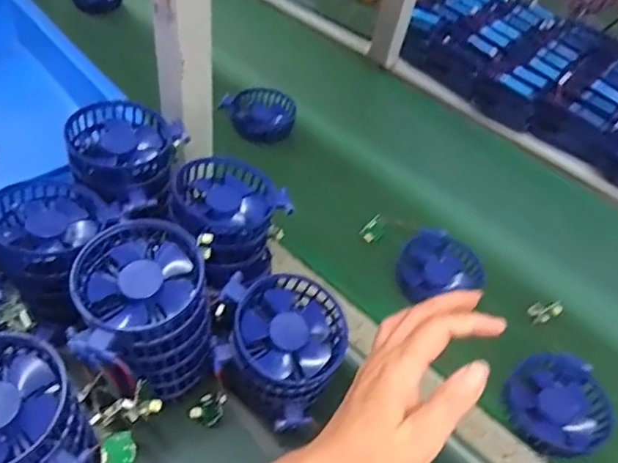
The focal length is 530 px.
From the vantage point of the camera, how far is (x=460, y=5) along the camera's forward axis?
93.9 centimetres

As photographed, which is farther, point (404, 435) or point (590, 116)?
point (590, 116)

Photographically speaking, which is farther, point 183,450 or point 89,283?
point 183,450

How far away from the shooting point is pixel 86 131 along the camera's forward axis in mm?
489

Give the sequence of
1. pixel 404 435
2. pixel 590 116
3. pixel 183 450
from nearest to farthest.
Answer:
1. pixel 404 435
2. pixel 183 450
3. pixel 590 116

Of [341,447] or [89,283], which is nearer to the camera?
[341,447]

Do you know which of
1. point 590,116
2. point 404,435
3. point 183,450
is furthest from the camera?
point 590,116

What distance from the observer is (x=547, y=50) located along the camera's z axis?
2.817 ft

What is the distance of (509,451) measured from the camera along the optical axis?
0.465 m

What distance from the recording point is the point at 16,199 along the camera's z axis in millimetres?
440

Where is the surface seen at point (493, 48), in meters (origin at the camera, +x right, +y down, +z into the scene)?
(0.276, -0.275, 0.806)

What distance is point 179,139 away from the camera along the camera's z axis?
487mm

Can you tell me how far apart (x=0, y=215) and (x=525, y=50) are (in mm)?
778

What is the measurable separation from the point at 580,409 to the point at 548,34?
0.662 metres

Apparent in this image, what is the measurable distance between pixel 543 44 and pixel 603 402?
0.607 meters

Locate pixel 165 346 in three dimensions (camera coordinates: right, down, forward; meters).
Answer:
(-0.104, 0.083, 0.378)

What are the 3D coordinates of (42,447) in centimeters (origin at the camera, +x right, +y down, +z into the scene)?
(-16.9, 13.7, 32.9)

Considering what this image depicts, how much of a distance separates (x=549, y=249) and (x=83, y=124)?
25.94 inches

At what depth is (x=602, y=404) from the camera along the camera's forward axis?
1.609 feet

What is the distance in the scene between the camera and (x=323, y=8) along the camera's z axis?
102.7 centimetres

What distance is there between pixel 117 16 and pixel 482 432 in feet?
2.778

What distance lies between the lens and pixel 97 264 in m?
0.396

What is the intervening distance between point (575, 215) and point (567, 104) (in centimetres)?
15.8
